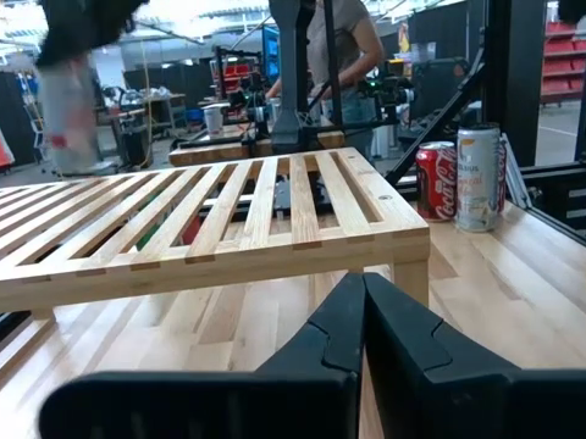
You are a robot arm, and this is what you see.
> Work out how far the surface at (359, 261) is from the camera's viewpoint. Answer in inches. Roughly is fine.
8 inches or so.
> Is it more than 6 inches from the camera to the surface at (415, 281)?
Yes
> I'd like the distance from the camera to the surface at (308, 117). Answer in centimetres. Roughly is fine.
The depth is 73 centimetres.
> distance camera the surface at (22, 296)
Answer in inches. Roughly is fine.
The depth is 8 inches.
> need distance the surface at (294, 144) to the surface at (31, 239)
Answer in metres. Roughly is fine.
About 0.48 metres.
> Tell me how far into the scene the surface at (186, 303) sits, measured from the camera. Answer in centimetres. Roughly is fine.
It's about 51 centimetres away.
